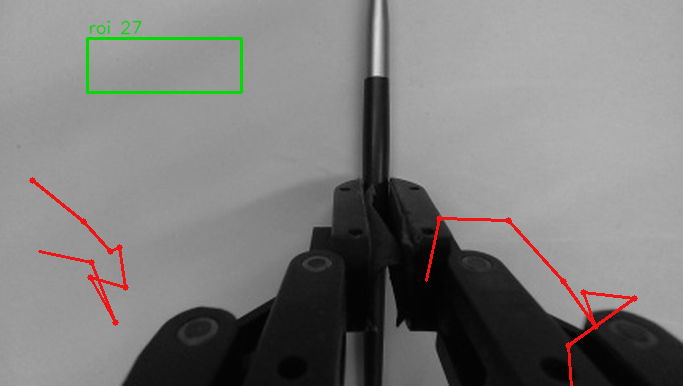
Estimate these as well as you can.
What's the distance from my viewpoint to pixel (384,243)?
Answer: 7.9 cm
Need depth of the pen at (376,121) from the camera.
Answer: 10.2 cm
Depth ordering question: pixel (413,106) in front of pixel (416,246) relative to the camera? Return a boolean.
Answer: false
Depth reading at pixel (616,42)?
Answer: 10.9 cm
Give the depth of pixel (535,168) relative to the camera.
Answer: 10.9 cm
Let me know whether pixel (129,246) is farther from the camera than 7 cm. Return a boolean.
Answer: true
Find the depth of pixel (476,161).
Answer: 10.9 cm
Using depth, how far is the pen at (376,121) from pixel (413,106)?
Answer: 1.5 cm
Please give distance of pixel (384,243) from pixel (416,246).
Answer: 1.0 cm
